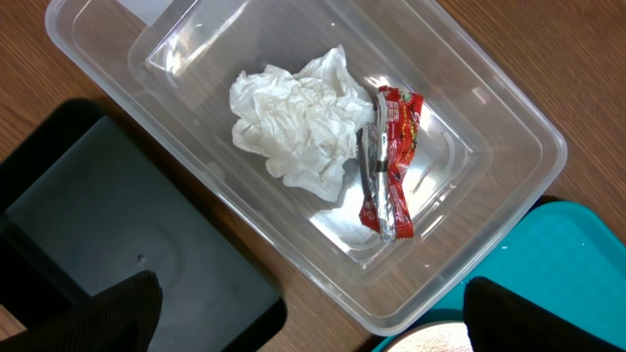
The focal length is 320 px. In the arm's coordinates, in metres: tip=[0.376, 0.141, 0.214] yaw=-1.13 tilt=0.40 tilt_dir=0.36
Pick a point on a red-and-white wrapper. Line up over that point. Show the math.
Red-and-white wrapper: pixel (392, 160)
Where the gripper would land: (305, 198)
Offset right in the image ≈ 0.077 m
Offset up in the image ≈ 0.038 m
Image right, in the arm's axes = (cos(yaw), sin(yaw)) = (cos(-1.13), sin(-1.13)) = (0.427, -0.904)
Image up, in the arm's axes = (-sin(yaw), cos(yaw)) = (0.904, 0.427)
Move = offset right * image right + offset up * image up = 0.077 * (0.427, -0.904) + 0.038 * (0.904, 0.427) = (0.067, -0.053) m
Goal = tip + move = (0.376, 0.141) + (0.067, -0.053) = (0.443, 0.088) m
Length of the move = sqrt(0.067^2 + (-0.053)^2) = 0.085 m
Lined up before moving (within 0.02 m)? 0.085 >= 0.02, so no
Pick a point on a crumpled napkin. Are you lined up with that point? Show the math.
Crumpled napkin: pixel (292, 123)
Where the gripper would land: (305, 198)
Offset right in the image ≈ -0.011 m
Offset up in the image ≈ 0.067 m
Image right, in the arm's axes = (cos(yaw), sin(yaw)) = (cos(-1.13), sin(-1.13)) = (0.427, -0.904)
Image up, in the arm's axes = (-sin(yaw), cos(yaw)) = (0.904, 0.427)
Move = offset right * image right + offset up * image up = -0.011 * (0.427, -0.904) + 0.067 * (0.904, 0.427) = (0.056, 0.039) m
Goal = tip + move = (0.376, 0.141) + (0.056, 0.039) = (0.432, 0.180) m
Length of the move = sqrt(0.056^2 + 0.039^2) = 0.068 m
Lined up (within 0.02 m)? 0.068 >= 0.02, so no
